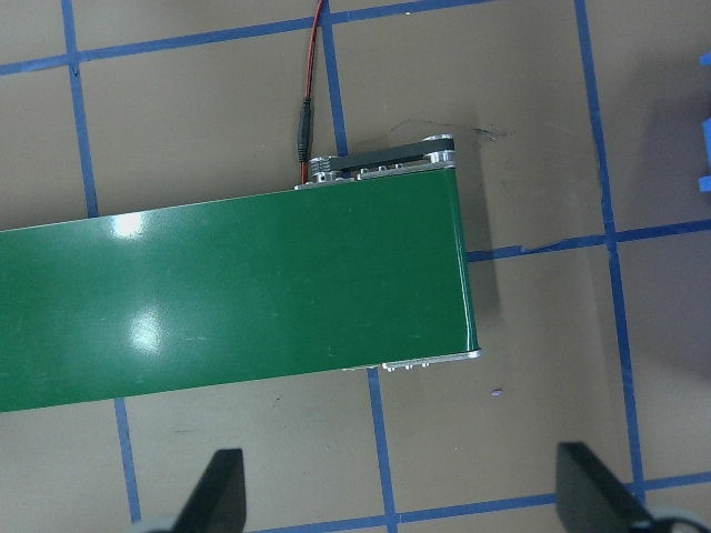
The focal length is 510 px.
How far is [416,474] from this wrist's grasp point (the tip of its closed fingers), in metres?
0.367

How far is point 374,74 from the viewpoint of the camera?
484 millimetres

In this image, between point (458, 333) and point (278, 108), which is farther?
point (278, 108)

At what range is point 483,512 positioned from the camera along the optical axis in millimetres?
495

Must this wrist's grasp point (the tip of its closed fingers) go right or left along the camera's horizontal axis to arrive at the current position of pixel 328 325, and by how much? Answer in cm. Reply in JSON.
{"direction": "left", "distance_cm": 3.9}

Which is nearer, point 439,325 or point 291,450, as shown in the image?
point 439,325

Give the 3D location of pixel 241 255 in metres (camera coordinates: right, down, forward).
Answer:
(-0.099, -0.006, 0.422)

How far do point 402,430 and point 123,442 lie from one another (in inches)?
10.60

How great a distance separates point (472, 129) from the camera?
0.485 m

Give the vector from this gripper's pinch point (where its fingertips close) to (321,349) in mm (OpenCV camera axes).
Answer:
(-44, 11, 262)

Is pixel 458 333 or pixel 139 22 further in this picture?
pixel 139 22

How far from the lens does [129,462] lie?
0.495 metres

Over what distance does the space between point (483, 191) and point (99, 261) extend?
0.344 metres

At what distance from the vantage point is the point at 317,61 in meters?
0.484

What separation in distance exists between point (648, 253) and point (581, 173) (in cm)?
9.9

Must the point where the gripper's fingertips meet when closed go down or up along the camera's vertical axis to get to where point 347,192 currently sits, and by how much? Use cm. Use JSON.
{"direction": "up", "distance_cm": 11.8}

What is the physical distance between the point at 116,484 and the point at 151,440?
56 millimetres

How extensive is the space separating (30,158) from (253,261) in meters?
0.257

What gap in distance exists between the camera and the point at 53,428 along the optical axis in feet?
1.620

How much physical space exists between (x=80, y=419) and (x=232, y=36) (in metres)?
0.395

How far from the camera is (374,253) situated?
0.421m

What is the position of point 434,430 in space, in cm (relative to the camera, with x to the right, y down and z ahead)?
(7.0, 16.0, 49.3)

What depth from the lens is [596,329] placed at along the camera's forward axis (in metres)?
0.489

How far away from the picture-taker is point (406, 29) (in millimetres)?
482

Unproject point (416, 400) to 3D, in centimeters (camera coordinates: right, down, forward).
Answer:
(5.2, 13.1, 49.2)
